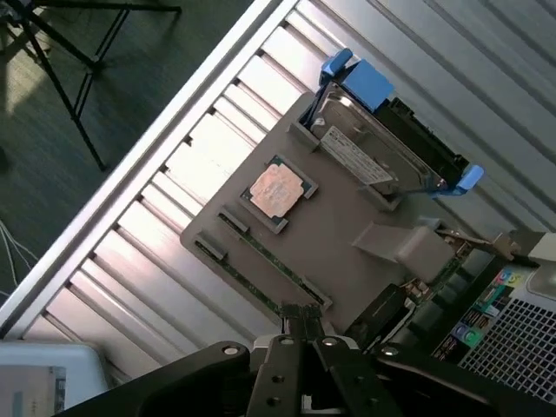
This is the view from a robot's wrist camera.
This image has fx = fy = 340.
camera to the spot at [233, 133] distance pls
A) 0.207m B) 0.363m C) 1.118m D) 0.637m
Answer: B
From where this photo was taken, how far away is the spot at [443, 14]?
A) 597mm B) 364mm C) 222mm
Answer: B
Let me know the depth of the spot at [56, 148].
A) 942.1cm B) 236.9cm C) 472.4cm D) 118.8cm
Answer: D
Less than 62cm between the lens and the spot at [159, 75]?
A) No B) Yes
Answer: A
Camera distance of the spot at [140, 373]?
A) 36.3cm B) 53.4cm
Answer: A
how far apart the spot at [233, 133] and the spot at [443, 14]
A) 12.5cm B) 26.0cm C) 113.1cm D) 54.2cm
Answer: B
